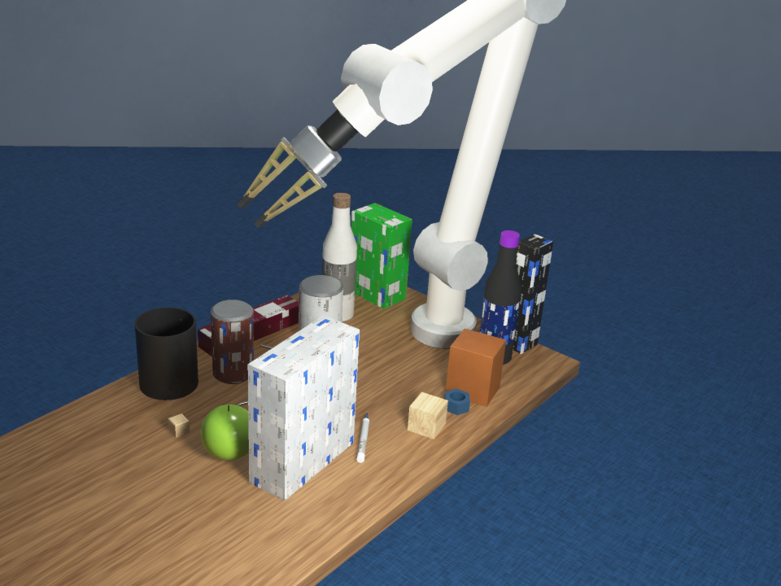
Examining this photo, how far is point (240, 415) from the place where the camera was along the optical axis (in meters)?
1.350

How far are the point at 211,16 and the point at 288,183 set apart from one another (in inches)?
31.44

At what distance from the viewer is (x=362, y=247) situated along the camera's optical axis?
1770 mm

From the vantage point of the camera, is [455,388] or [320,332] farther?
[455,388]

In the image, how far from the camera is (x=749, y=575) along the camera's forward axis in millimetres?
2220

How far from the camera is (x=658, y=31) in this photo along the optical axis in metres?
4.473

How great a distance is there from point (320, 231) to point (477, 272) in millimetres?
2123

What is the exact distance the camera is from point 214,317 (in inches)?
58.65

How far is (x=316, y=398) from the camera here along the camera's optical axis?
50.85 inches

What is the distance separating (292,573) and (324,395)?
9.41 inches

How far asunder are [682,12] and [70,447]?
152.26 inches

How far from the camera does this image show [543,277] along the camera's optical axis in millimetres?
1630

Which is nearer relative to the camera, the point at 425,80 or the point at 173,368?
the point at 425,80

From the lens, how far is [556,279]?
11.388ft

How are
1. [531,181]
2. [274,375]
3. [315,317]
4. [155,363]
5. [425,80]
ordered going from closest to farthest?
[274,375], [425,80], [155,363], [315,317], [531,181]

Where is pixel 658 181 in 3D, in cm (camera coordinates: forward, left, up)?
(439.9, -122.2, 51.0)

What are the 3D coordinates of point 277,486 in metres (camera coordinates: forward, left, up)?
(1.300, 0.152, -0.260)

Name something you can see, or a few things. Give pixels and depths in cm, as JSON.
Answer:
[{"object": "block", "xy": [178, 425], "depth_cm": 140.3}, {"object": "box", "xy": [476, 365], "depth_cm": 150.2}]
